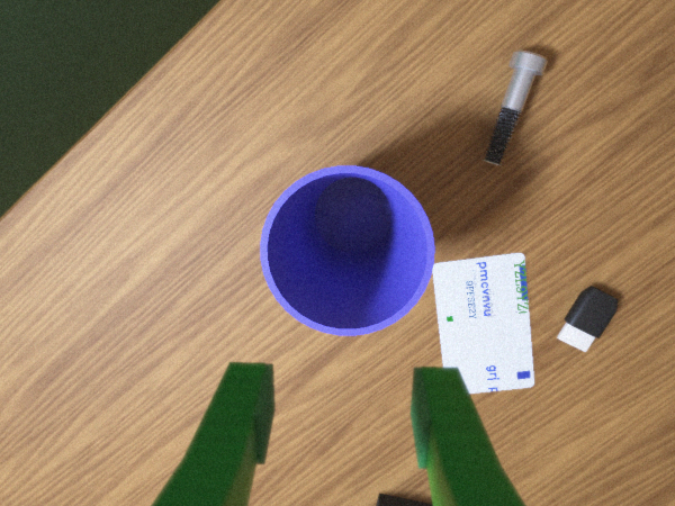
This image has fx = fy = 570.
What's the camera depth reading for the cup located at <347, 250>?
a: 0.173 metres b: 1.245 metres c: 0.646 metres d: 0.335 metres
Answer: d: 0.335 metres
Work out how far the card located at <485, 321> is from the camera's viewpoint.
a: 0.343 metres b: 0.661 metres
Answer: a: 0.343 metres
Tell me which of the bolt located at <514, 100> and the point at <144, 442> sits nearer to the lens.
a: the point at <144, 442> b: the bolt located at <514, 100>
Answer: b: the bolt located at <514, 100>
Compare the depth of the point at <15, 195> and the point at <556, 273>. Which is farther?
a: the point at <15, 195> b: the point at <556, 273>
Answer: a: the point at <15, 195>
